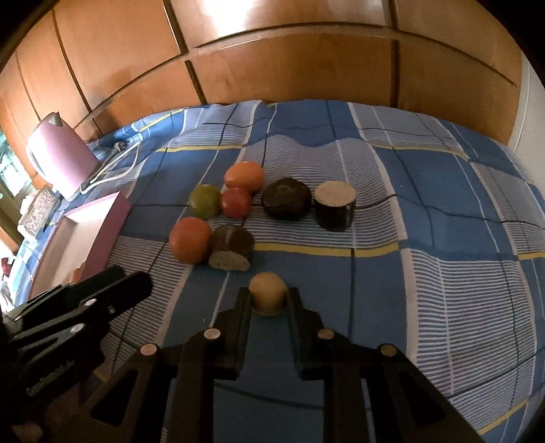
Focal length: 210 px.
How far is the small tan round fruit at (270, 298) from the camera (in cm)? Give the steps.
True span ≈ 2.6 cm
Edges: (264, 272), (275, 315)
Apparent span = √((275 - 264)² + (315 - 272)²) = 44 px
Depth = focal length · true span / apparent span = 210 · 2.6 / 44 = 12.4 cm
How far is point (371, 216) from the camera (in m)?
0.157
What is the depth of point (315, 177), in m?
0.197
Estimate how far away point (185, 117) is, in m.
0.354
